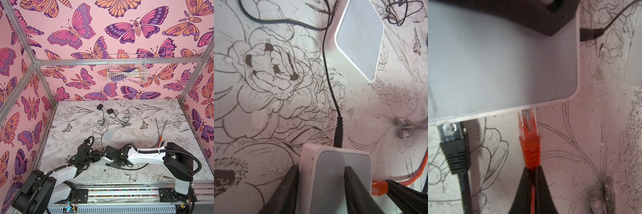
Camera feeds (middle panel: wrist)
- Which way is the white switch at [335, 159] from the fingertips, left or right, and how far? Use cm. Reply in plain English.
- Approximately 1.1 cm to the right.
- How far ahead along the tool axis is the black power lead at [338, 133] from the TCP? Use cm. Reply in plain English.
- Something like 2.9 cm.
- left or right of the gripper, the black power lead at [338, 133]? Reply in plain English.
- Pretty sure it's right.
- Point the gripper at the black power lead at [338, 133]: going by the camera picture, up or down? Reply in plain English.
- Up, as the camera sees it.
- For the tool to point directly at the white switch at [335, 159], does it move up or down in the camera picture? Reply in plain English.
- Up, as the camera sees it.
